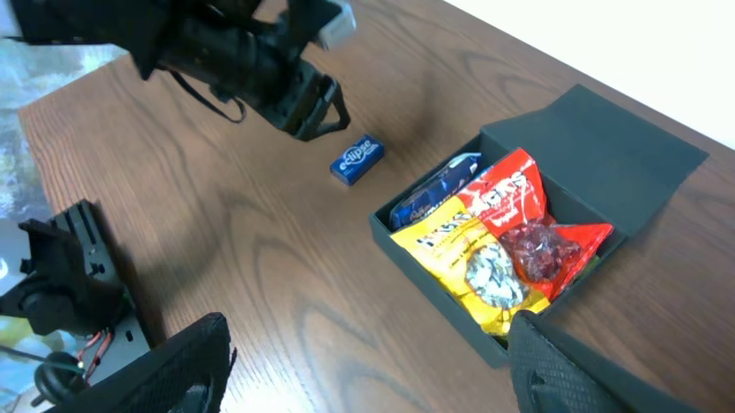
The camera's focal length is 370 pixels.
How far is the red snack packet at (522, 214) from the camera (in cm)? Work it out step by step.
True size ≈ 14.7 cm
Edge pixels: (478, 176), (583, 266)
Size in pixels = √((583 - 478)² + (266 - 176)²) = 138 px
Distance = focal length × true size / size in pixels = 370 × 14.7 / 138 = 39.4 cm
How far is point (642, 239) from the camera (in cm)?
45.1
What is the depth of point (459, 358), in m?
0.407
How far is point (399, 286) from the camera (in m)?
0.457
